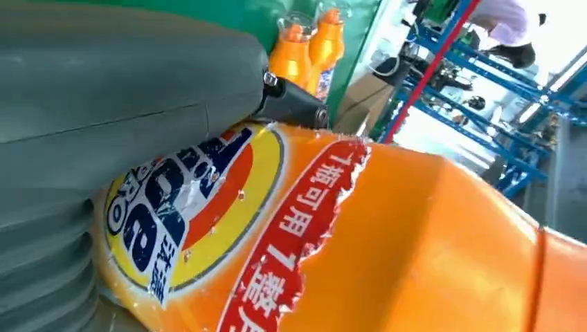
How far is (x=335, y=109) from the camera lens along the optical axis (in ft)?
2.971

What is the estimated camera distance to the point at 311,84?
1.685 feet

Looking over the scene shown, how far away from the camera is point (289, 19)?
459 mm

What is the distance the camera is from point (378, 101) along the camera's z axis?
973mm
